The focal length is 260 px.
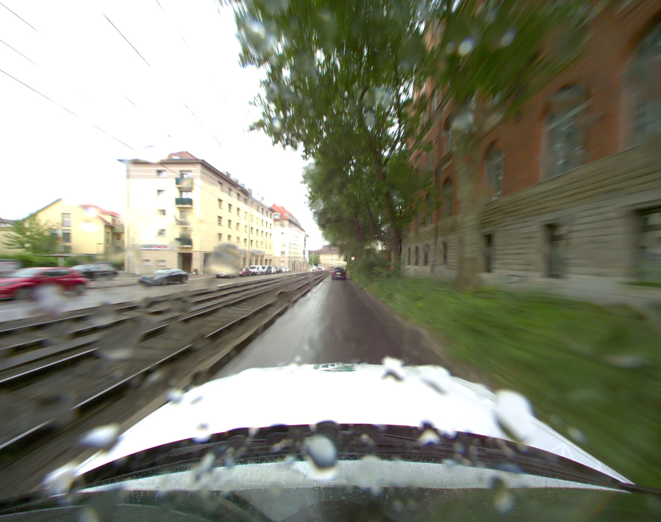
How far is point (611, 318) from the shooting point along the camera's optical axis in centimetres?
244

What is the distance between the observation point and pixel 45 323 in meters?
7.22

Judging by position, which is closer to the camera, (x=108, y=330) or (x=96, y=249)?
(x=108, y=330)

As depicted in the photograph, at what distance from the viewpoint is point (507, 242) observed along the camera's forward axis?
11054 mm

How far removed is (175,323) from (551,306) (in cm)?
863

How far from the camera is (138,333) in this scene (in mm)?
6299

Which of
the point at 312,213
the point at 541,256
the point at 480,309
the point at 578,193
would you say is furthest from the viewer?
the point at 312,213

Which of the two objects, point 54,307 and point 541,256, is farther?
point 54,307

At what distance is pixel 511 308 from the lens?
16.0 ft

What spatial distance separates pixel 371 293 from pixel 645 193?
9425mm

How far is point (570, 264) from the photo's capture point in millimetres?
7965

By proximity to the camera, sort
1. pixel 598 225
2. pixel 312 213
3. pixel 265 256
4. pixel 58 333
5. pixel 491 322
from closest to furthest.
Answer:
pixel 491 322
pixel 58 333
pixel 598 225
pixel 312 213
pixel 265 256

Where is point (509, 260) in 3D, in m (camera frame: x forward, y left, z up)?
(10.90, -7.45, 0.03)

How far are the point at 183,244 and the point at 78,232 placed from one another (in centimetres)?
2505

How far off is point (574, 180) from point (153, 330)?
12686 mm

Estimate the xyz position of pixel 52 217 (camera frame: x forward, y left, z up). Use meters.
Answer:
(43.93, 46.67, 7.26)

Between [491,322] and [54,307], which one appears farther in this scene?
[54,307]

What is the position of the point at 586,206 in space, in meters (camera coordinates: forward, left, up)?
(7.51, -7.35, 1.53)

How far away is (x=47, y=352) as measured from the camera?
469cm

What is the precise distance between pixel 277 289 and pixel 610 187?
16.1m

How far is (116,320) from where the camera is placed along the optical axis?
8.16m

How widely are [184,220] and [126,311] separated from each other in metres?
31.7

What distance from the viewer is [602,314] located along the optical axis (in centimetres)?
287
